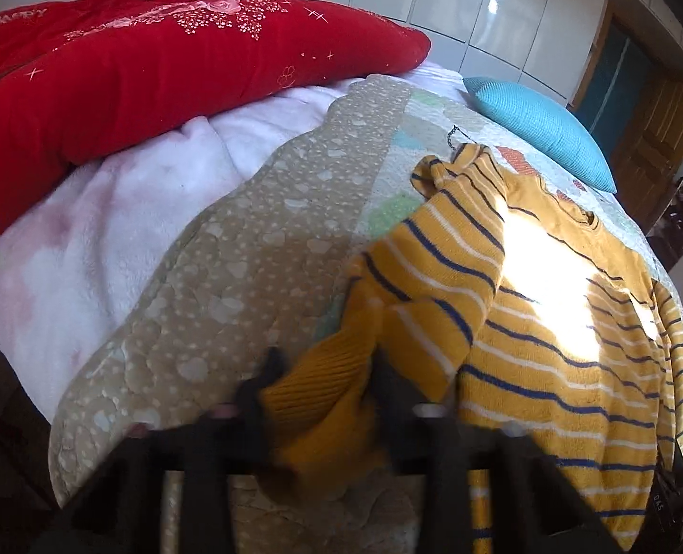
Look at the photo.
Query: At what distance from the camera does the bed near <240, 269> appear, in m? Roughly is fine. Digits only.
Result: 0.15
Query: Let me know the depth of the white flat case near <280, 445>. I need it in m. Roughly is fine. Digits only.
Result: Not visible.
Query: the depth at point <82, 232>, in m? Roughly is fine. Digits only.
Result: 0.14
